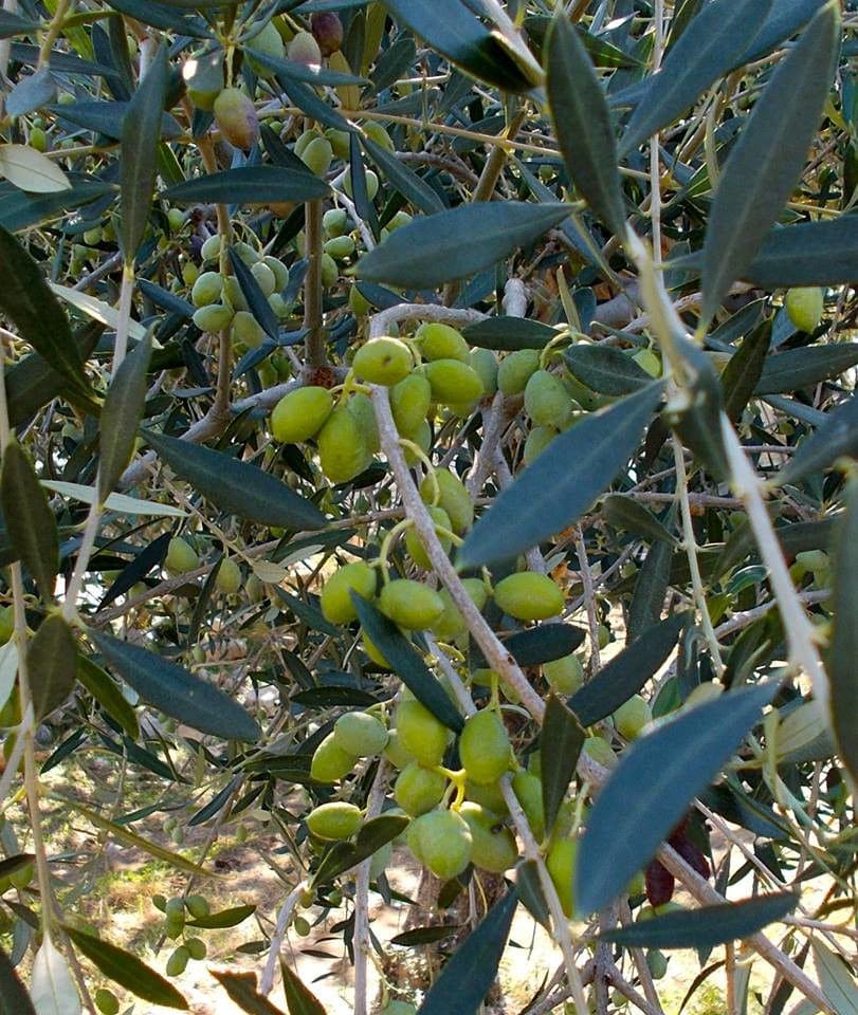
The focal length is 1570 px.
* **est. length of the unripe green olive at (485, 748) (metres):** 0.020
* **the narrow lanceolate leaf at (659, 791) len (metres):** 0.057
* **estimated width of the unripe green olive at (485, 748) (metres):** 0.013
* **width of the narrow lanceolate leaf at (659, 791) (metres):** 0.016
